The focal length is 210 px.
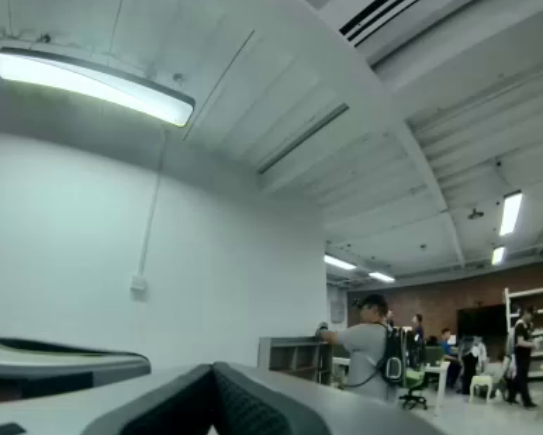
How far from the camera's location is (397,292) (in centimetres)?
477.5

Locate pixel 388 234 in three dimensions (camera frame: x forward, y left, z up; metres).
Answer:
(3.372, -1.884, -0.220)

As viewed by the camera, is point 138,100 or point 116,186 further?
point 116,186

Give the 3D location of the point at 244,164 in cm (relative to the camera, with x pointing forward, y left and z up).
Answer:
(206.3, 25.1, 52.0)

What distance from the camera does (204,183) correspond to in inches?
67.09

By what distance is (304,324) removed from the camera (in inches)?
77.49

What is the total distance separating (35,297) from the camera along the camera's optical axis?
0.651 meters

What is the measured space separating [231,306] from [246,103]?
148.8 centimetres

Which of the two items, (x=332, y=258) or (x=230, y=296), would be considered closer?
(x=230, y=296)

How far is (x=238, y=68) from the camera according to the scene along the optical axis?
1222mm

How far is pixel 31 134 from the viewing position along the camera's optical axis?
2.836 ft

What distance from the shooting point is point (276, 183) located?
6.659ft

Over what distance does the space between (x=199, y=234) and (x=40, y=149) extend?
1.306m

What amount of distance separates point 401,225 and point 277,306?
2.350 m

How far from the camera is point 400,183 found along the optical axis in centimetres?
226.3

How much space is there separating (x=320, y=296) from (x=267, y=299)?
0.760 m

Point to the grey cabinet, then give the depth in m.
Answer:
[296,355], 1.595 m

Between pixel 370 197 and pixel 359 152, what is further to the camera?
pixel 370 197
